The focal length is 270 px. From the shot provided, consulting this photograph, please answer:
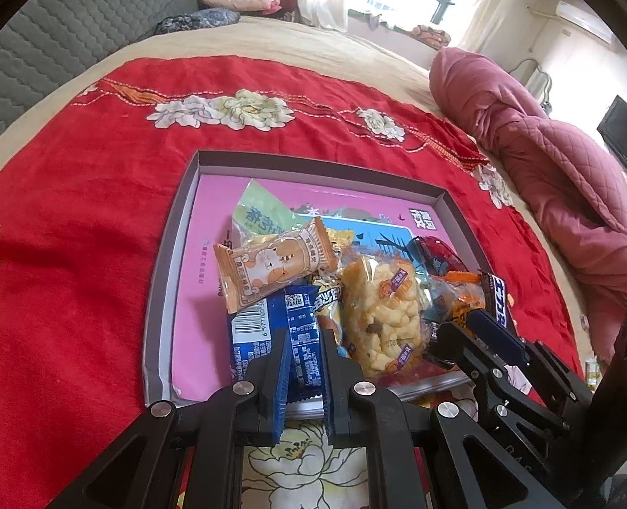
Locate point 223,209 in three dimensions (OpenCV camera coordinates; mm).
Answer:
(-79, -40, 227)

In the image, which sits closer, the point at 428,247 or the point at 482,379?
the point at 482,379

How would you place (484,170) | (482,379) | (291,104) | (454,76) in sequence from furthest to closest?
(454,76), (484,170), (291,104), (482,379)

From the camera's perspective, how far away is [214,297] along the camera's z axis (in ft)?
0.579

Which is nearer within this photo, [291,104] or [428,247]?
[428,247]

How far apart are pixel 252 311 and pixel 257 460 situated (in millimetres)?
92

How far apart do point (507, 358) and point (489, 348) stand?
17 mm

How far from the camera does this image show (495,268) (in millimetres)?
284

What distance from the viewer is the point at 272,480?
0.116 meters

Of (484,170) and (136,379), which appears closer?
(136,379)

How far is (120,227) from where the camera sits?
16.9 centimetres

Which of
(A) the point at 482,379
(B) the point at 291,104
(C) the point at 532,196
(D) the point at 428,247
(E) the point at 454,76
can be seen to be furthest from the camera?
(E) the point at 454,76

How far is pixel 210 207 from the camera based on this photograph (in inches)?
8.79

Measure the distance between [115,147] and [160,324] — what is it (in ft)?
0.767

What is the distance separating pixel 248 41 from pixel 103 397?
0.924 meters

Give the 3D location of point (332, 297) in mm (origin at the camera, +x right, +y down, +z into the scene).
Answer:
(12, 28, 175)

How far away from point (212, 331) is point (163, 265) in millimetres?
55

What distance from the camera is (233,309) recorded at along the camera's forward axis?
142 millimetres

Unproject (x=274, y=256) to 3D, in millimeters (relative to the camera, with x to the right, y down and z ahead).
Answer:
(-22, 1, 153)

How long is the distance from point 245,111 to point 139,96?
18.4cm

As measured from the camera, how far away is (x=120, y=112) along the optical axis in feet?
0.878

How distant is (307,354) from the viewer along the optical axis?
0.455 feet

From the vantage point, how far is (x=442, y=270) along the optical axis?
0.236 meters
